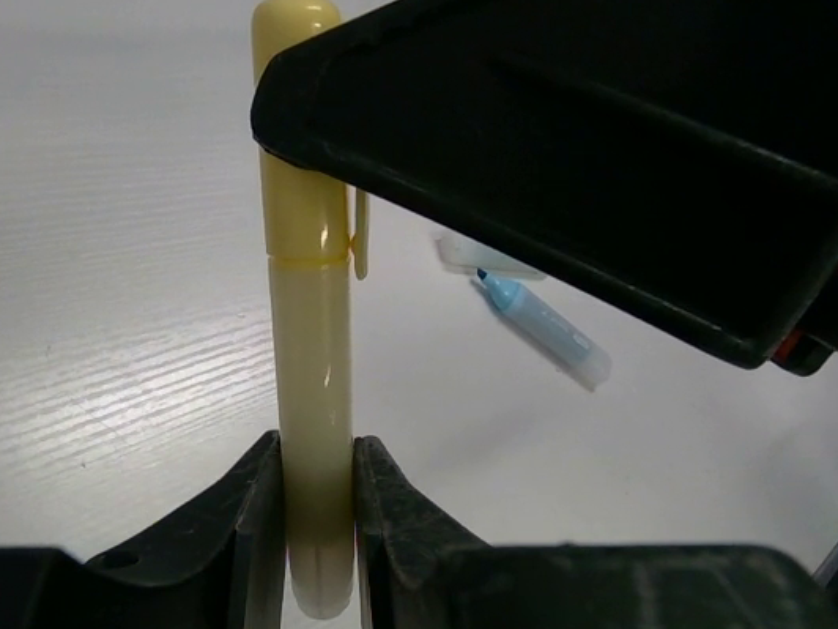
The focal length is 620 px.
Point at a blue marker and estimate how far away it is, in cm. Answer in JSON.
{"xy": [515, 301], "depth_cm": 36.4}
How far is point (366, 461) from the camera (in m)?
0.12
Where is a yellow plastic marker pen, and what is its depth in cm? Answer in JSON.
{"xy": [307, 243], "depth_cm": 10.4}
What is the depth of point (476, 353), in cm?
34.7
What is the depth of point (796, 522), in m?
0.42
